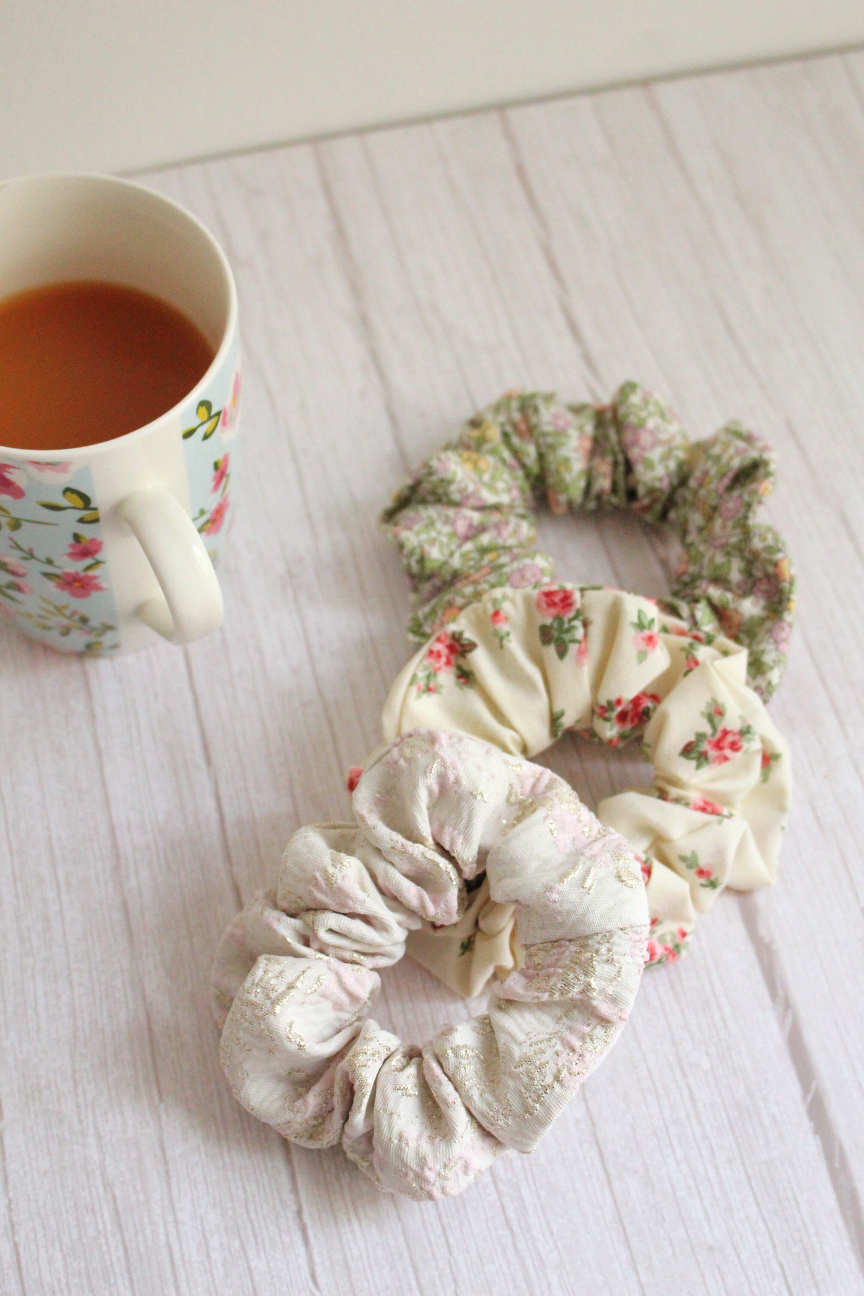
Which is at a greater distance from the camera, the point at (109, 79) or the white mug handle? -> Of the point at (109, 79) and the white mug handle, the more remote from the camera is the point at (109, 79).
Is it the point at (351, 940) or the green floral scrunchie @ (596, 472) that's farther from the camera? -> As for the point at (351, 940) and the green floral scrunchie @ (596, 472), the farther away is the green floral scrunchie @ (596, 472).
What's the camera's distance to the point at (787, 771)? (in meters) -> The point at (787, 771) is at a depth of 0.56m.
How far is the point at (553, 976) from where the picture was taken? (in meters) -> In camera coordinates, the point at (553, 976) has a depth of 0.49m.
